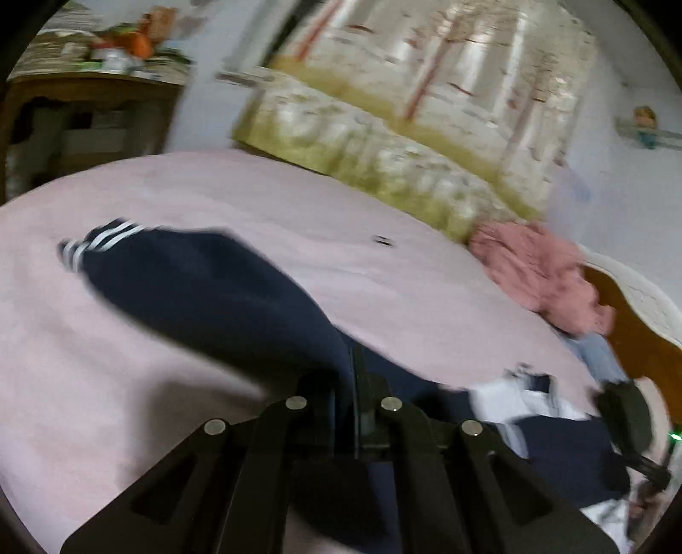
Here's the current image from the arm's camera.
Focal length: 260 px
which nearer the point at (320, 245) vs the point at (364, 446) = The point at (364, 446)
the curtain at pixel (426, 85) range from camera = 83.7 centimetres
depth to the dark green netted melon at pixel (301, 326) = Not in view
